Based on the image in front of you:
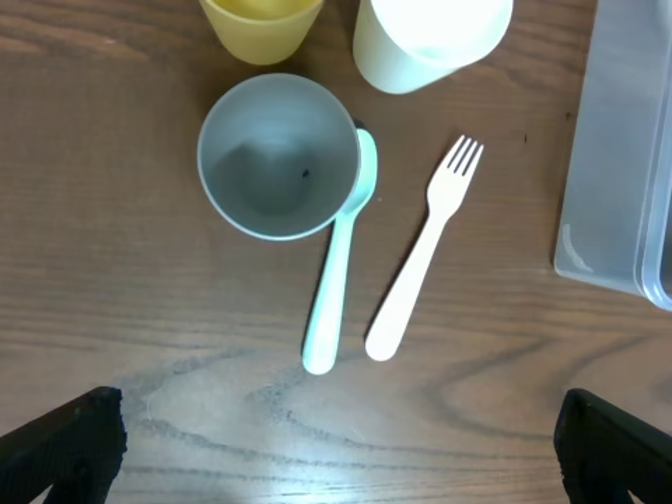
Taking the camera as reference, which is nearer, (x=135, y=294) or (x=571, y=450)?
(x=571, y=450)

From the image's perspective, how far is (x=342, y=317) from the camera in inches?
12.02

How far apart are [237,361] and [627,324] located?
291mm

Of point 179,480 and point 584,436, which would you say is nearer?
point 584,436

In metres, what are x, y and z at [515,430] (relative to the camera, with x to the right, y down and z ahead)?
(0.131, 0.131, 0.331)

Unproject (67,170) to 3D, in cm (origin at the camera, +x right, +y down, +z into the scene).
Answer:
(-16.3, -5.0, 27.3)

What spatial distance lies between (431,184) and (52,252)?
24.4cm

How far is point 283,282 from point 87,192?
13.2 cm

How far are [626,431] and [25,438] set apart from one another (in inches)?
3.76

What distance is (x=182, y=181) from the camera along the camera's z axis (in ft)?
0.94

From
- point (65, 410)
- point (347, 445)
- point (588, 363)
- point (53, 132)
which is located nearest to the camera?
point (65, 410)

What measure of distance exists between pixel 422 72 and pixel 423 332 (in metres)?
0.17

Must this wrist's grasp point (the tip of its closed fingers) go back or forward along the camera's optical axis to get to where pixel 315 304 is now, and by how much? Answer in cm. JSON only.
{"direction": "forward", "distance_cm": 20.4}

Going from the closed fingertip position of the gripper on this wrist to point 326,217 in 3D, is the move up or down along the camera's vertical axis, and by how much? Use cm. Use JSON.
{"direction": "up", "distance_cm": 5.0}

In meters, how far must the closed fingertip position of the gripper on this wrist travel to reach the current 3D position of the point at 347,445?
0.24

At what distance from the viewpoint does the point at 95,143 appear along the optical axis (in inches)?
10.84

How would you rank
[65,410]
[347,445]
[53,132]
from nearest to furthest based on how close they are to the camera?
[65,410], [53,132], [347,445]

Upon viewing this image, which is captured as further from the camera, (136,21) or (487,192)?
(487,192)

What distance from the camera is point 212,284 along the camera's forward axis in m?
0.29

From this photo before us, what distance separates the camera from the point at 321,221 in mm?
220

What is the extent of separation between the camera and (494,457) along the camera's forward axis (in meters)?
0.33

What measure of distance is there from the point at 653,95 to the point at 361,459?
28.6 cm

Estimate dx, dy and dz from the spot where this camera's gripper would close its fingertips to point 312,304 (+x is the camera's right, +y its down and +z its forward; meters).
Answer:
(-0.014, 0.001, 0.206)

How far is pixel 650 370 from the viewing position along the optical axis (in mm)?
349

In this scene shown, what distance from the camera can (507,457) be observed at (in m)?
0.33

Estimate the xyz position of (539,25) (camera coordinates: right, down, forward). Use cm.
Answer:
(14.6, -16.2, 32.3)

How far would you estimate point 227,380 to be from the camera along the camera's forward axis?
29.4cm
